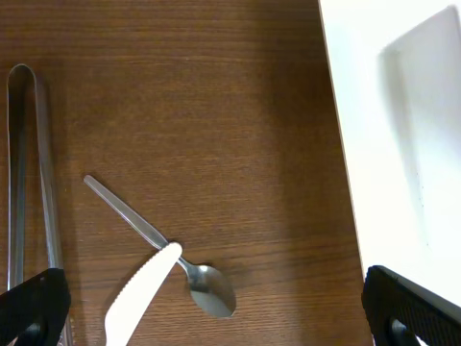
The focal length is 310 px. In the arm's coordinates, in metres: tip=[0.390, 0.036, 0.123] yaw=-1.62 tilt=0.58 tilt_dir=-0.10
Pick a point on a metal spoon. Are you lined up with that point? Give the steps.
Metal spoon: pixel (213, 296)
Going straight down, the gripper lands at: (210, 242)
Error right in the picture ≈ 0.003 m
Error up in the picture ≈ -0.034 m
Picture right, in the arm's axes = (cos(yaw), sin(yaw)) = (cos(-1.62), sin(-1.62)) = (-0.049, -0.999)
Picture up, in the arm's axes = (-sin(yaw), cos(yaw)) = (0.999, -0.049)
Move = error right · picture right + error up · picture up = 0.003 · (-0.049, -0.999) + (-0.034) · (0.999, -0.049) = (-0.034, -0.001) m
Target = tip + move = (0.390, 0.036) + (-0.034, -0.001) = (0.356, 0.035) m
Distance to move = √((-0.034)² + (-0.001)²) = 0.034 m
Lined up (within 0.02 m)? 0.034 ≥ 0.02, so no
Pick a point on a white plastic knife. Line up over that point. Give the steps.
White plastic knife: pixel (126, 311)
Going straight down, the gripper lands at: (210, 242)
Error right in the picture ≈ -0.059 m
Error up in the picture ≈ -0.048 m
Picture right, in the arm's axes = (cos(yaw), sin(yaw)) = (cos(-1.62), sin(-1.62)) = (-0.049, -0.999)
Picture up, in the arm's axes = (-sin(yaw), cos(yaw)) = (0.999, -0.049)
Move = error right · picture right + error up · picture up = -0.059 · (-0.049, -0.999) + (-0.048) · (0.999, -0.049) = (-0.045, 0.061) m
Target = tip + move = (0.390, 0.036) + (-0.045, 0.061) = (0.345, 0.097) m
Distance to move = √((-0.045)² + 0.061²) = 0.076 m
Lined up before the move (within 0.02 m)? 0.076 ≥ 0.02, so no
